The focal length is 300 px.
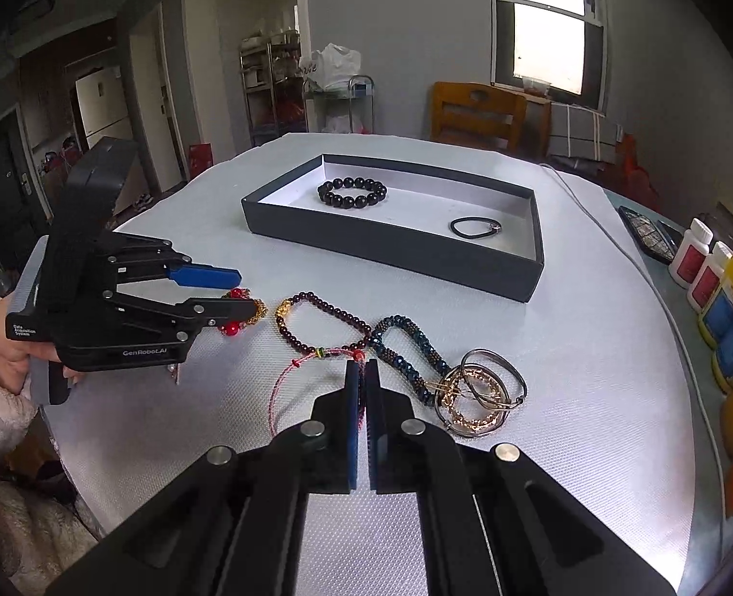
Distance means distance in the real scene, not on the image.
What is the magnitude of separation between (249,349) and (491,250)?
18.9 centimetres

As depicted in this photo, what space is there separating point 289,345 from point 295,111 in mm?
2502

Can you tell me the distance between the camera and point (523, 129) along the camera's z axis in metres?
0.945

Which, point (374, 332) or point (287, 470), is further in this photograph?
point (374, 332)

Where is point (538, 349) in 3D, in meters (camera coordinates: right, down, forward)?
(0.125, 0.037, 0.188)

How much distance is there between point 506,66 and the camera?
92.1 cm

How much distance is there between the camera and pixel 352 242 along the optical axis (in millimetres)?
260

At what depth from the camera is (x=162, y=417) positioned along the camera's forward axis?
5.95 inches

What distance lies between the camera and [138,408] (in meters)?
0.154

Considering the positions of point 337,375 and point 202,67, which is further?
point 202,67

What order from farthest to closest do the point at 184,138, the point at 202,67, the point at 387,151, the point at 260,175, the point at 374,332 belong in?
the point at 184,138
the point at 202,67
the point at 387,151
the point at 260,175
the point at 374,332

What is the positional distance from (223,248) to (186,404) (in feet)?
0.610

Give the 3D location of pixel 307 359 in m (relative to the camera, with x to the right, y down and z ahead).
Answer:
(-0.038, 0.040, 0.190)

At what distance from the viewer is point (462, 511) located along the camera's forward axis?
4.8 centimetres

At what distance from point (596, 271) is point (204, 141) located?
8.544ft

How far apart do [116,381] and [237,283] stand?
0.135 meters

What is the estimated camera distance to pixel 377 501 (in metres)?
0.123

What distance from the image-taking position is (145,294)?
0.795 feet

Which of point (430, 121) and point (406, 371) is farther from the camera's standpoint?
point (430, 121)

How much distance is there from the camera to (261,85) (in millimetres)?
1943

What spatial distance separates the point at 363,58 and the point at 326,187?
1174mm

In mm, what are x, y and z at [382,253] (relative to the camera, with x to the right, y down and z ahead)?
(14, -38, 254)

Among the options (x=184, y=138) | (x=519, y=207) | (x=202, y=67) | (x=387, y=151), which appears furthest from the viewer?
(x=184, y=138)
